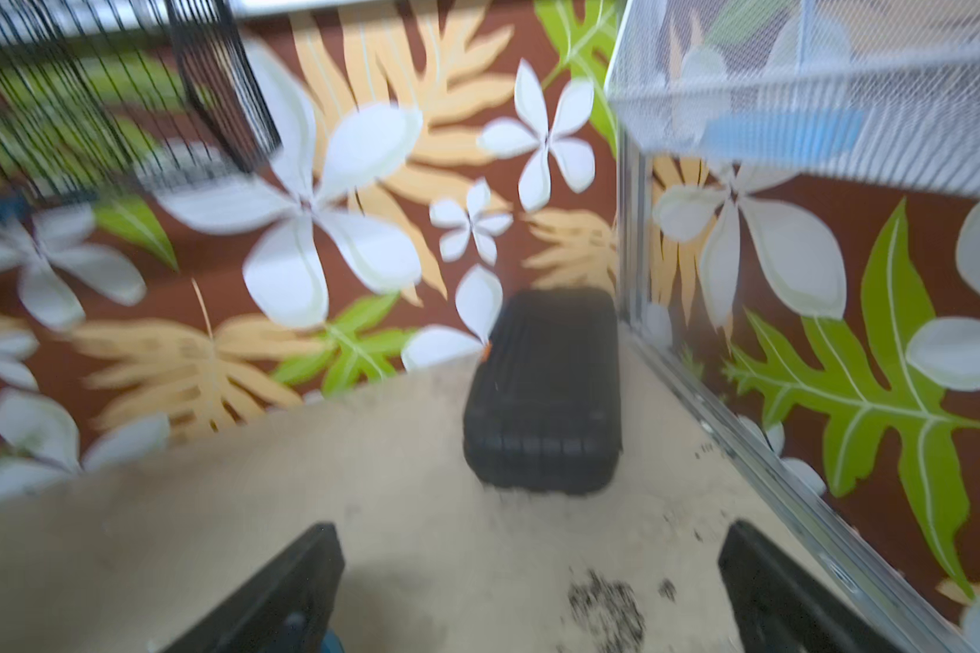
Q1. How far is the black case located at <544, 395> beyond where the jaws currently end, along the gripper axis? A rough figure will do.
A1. 23 centimetres or so.

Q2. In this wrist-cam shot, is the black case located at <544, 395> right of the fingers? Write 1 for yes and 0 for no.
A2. 1

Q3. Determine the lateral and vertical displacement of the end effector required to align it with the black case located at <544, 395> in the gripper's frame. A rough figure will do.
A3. Move 1 centimetre to the right and 13 centimetres down.

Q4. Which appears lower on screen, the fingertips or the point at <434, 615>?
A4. In the picture, the point at <434, 615> appears lower than the fingertips.

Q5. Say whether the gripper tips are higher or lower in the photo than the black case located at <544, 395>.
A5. The gripper tips are lower in the photo.

